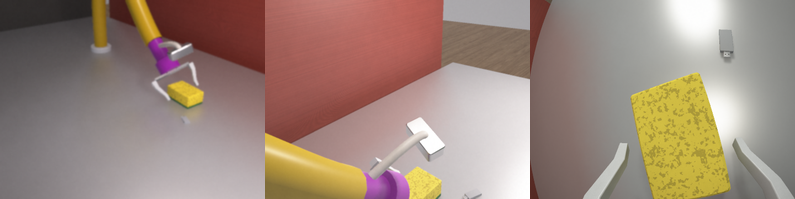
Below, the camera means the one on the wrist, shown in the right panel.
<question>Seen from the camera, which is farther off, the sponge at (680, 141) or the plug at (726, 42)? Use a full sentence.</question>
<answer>Comparing how far the sponge at (680, 141) and the plug at (726, 42) are from the camera, the farther is the plug.</answer>
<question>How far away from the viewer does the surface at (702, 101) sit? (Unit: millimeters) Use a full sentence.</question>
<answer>The surface at (702, 101) sits 105 mm from the camera.</answer>
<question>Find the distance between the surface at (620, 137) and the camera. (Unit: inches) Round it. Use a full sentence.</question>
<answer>The depth of the surface at (620, 137) is 6 in.</answer>
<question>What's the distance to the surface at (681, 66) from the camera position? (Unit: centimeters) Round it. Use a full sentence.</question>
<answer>The distance from the camera to the surface at (681, 66) is 16 cm.</answer>
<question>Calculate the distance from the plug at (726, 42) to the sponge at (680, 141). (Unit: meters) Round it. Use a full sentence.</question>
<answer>The distance separating the plug at (726, 42) and the sponge at (680, 141) is roughly 0.12 m.</answer>
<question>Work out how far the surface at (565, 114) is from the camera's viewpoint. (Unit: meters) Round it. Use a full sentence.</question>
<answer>The camera is separated from the surface at (565, 114) by 0.20 m.</answer>
